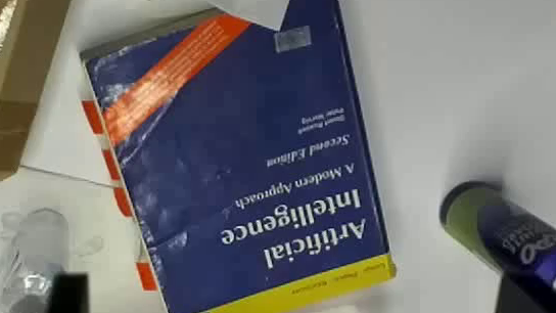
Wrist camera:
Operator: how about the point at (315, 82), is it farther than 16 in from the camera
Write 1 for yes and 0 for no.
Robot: 1
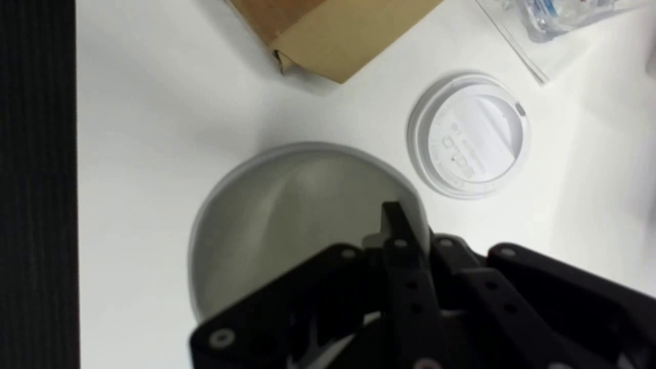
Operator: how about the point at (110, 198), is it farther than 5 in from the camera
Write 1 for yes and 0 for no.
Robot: 1
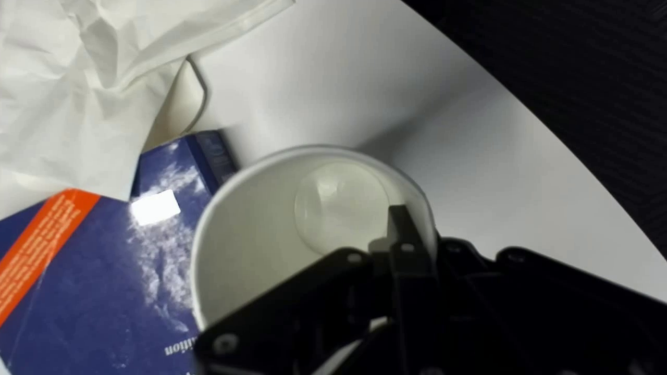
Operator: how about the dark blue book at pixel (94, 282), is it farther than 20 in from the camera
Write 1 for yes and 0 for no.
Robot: 0
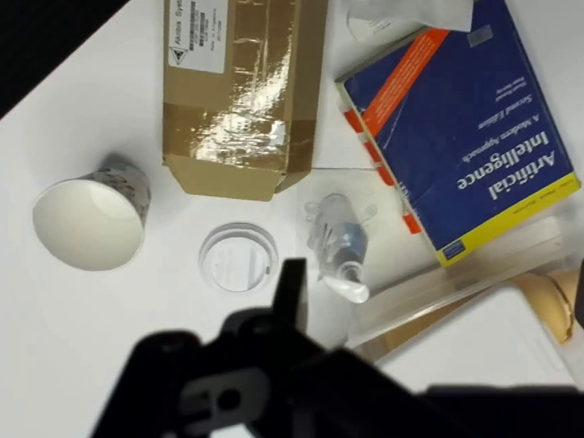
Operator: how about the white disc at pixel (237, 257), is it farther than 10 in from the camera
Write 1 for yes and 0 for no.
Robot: 1
